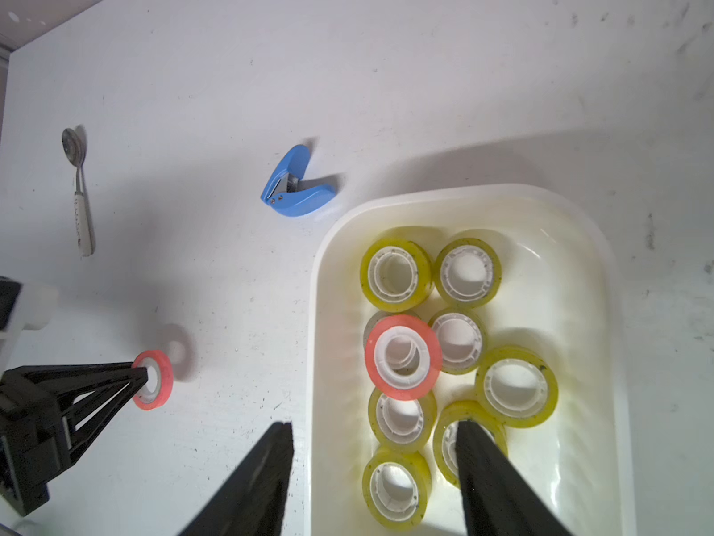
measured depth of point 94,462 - 0.37 m
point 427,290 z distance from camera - 0.21 m
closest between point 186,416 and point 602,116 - Point 602,116
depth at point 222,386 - 0.30 m
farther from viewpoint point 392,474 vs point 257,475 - Point 392,474
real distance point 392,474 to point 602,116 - 0.28 m
